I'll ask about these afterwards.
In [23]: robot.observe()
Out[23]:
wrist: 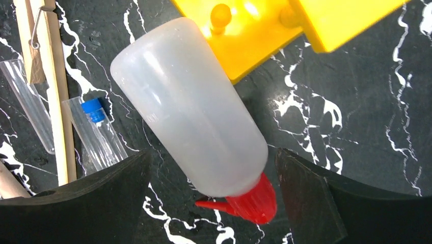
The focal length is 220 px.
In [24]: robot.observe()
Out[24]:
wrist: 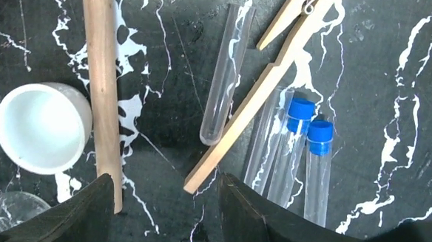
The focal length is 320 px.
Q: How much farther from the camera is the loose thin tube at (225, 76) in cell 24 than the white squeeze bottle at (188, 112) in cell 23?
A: 6.2 cm
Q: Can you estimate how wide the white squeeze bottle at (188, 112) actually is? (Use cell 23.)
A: 5.1 cm
